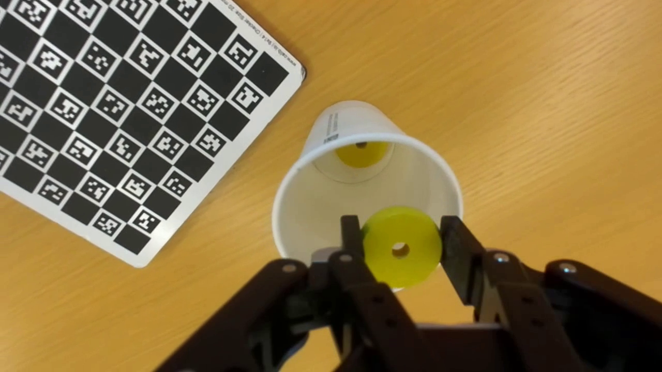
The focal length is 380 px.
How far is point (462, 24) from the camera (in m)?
0.23
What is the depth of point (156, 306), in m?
0.34
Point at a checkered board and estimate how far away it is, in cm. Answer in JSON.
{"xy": [148, 83], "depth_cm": 23.5}
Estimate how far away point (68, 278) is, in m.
0.32
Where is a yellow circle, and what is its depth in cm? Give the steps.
Location: (401, 230)
Endpoints: (398, 206), (407, 286)
Size in the image = sqrt((407 - 398)^2 + (286 - 206)^2) = 81 px
Physical size ≈ 3.6 cm
Distance = focal length * physical size / size in the image = 380 * 3.6 / 81 = 16.9 cm
